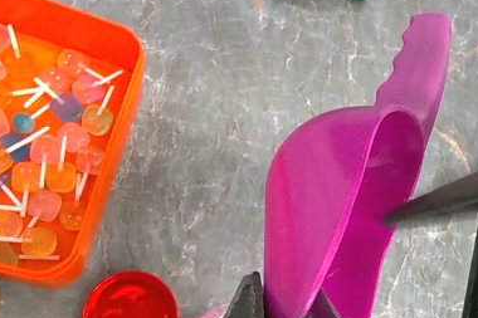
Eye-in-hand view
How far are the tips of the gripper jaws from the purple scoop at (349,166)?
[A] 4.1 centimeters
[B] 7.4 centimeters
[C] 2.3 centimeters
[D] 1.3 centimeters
A
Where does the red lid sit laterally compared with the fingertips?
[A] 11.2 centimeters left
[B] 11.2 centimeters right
A
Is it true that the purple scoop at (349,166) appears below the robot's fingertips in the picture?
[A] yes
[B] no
B
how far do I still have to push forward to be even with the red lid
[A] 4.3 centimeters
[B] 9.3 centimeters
B
